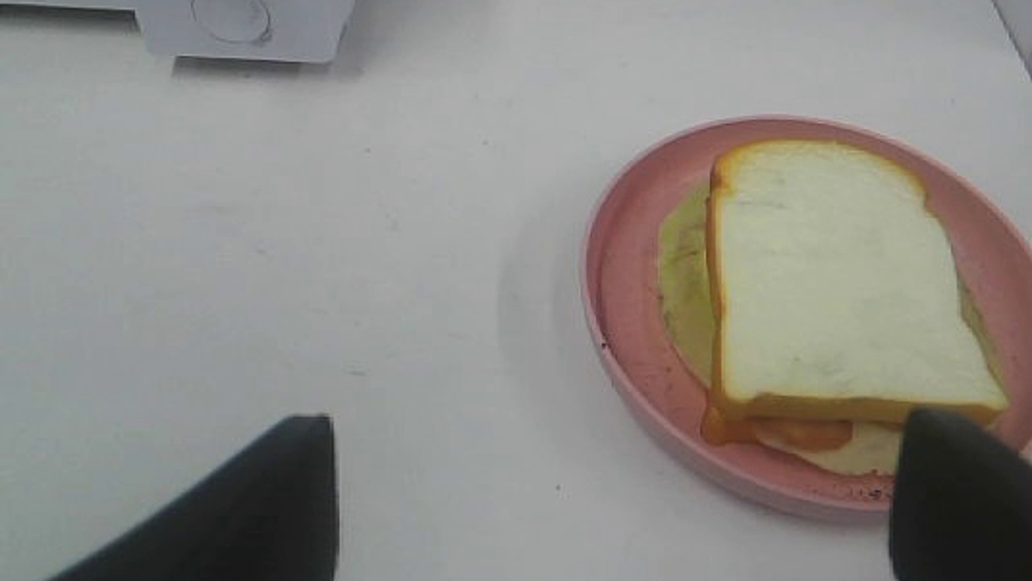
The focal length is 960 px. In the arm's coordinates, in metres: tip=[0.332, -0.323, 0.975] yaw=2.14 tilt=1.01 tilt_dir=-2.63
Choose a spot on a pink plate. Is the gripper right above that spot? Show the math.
Pink plate: at (629, 271)
Going straight down, the gripper lands: below the image
Error right in the image ≈ 0.035 m
Error up in the image ≈ 0.200 m
Image right, in the arm's axes = (cos(yaw), sin(yaw)) = (cos(2.14), sin(2.14)) = (-0.539, 0.842)
Image up, in the arm's axes = (-sin(yaw), cos(yaw)) = (-0.842, -0.539)
Move = error right × image right + error up × image up = 0.035 × (-0.539, 0.842) + 0.200 × (-0.842, -0.539) = (-0.187, -0.078) m
New position = tip + move = (0.332, -0.323) + (-0.187, -0.078) = (0.145, -0.401) m
Length of the move = √((-0.187)² + (-0.078)²) = 0.203 m
Lined up (within 0.02 m)? 0.203 ≥ 0.02, so no
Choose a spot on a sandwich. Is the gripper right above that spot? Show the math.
Sandwich: at (830, 290)
Going straight down, the gripper lands: below the image
Error right in the image ≈ 0.110 m
Error up in the image ≈ 0.165 m
Image right, in the arm's axes = (cos(yaw), sin(yaw)) = (cos(2.14), sin(2.14)) = (-0.539, 0.842)
Image up, in the arm's axes = (-sin(yaw), cos(yaw)) = (-0.842, -0.539)
Move = error right × image right + error up × image up = 0.110 × (-0.539, 0.842) + 0.165 × (-0.842, -0.539) = (-0.198, 0.004) m
New position = tip + move = (0.332, -0.323) + (-0.198, 0.004) = (0.134, -0.319) m
Length of the move = √((-0.198)² + 0.004²) = 0.198 m
Lined up (within 0.02 m)? 0.198 ≥ 0.02, so no
